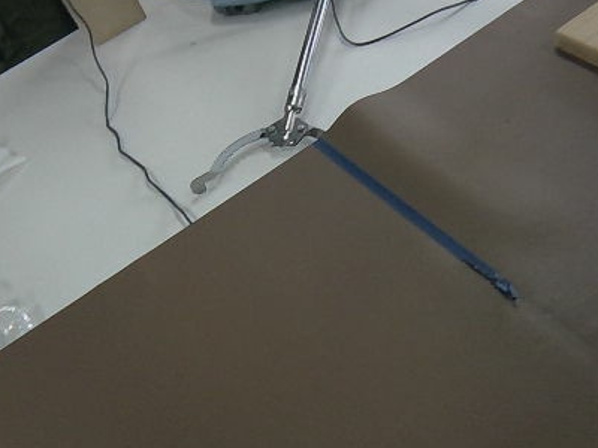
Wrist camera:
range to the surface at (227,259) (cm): 56.1
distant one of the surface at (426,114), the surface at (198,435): surface at (426,114)
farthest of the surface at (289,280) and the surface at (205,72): surface at (205,72)
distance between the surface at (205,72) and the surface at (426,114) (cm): 44.6
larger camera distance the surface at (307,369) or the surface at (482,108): surface at (482,108)
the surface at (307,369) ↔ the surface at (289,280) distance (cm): 8.3
